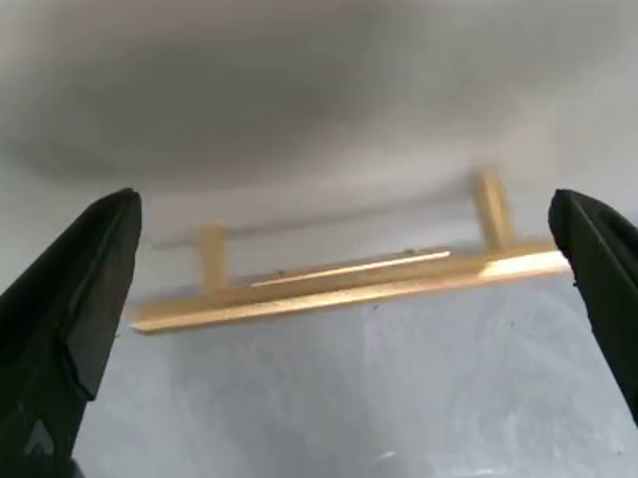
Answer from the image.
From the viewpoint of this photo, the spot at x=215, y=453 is 0.595 meters away.
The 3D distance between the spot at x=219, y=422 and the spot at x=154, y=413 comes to 0.072 meters.
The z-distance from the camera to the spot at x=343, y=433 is 0.583 meters.
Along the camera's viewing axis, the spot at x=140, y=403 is 0.600 meters out.
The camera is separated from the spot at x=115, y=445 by 0.599 meters.
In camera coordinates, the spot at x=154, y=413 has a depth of 0.599 meters.
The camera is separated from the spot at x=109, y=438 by 0.599 meters.
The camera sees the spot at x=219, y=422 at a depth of 0.597 meters.
